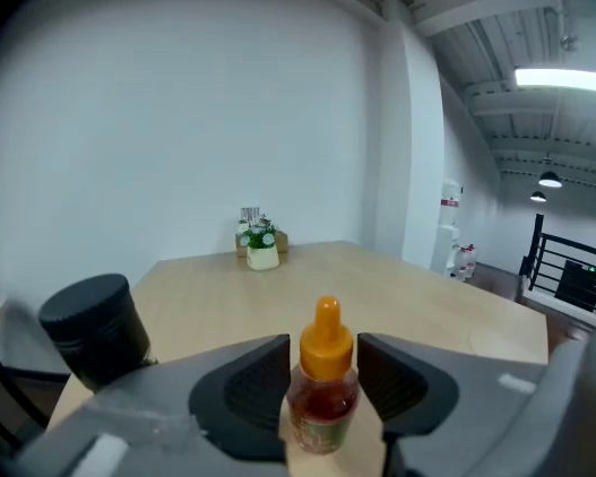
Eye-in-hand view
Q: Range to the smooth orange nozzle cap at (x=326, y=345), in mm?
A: 87 millimeters
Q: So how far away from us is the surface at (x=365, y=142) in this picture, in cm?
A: 98.4 centimeters
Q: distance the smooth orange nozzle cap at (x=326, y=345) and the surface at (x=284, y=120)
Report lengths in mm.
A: 957 millimeters
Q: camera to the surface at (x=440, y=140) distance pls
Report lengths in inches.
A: 37.6 inches
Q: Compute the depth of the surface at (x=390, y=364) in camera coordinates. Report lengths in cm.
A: 6.6 centimeters
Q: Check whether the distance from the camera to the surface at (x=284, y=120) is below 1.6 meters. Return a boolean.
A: True
